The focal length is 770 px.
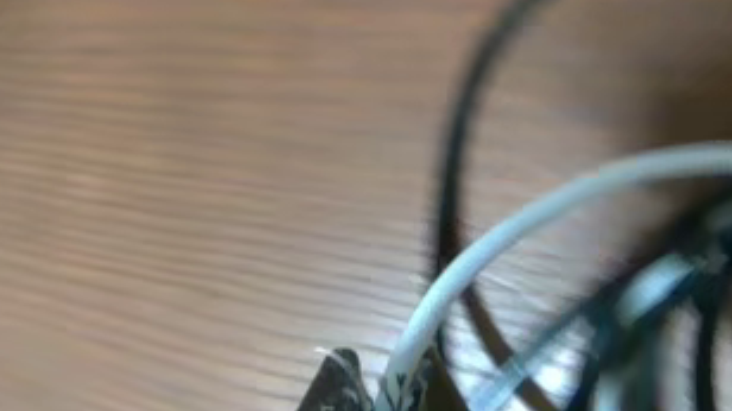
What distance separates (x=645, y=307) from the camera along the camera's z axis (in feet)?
0.496

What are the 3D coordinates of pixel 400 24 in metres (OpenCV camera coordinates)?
(0.008, -0.041, 0.172)

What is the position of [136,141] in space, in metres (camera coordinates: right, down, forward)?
(-0.062, -0.018, 0.208)

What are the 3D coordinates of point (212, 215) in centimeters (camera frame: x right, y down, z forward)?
(-3.9, 0.2, 19.7)

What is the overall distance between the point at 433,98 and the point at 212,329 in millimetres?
82

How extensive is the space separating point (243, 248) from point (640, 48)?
0.104 m

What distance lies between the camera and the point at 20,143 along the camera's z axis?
228mm

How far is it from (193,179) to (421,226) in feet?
0.211

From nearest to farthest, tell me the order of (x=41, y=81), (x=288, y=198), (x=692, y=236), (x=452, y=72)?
(x=692, y=236)
(x=452, y=72)
(x=288, y=198)
(x=41, y=81)

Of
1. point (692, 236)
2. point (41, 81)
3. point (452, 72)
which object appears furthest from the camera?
point (41, 81)

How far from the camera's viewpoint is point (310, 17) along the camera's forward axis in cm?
18.2

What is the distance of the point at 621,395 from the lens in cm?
15.4

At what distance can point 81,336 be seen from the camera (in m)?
0.219

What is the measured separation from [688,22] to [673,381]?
69 mm

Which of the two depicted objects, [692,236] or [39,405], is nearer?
[692,236]

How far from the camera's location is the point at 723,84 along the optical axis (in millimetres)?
143

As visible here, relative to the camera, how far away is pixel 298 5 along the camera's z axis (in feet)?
0.602

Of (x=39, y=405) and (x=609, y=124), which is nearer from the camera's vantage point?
(x=609, y=124)

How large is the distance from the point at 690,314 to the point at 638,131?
0.119 feet

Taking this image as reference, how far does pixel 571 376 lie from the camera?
159mm

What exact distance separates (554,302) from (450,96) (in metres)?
0.049

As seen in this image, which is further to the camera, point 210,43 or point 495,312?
point 210,43

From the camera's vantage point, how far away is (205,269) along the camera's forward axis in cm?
19.9
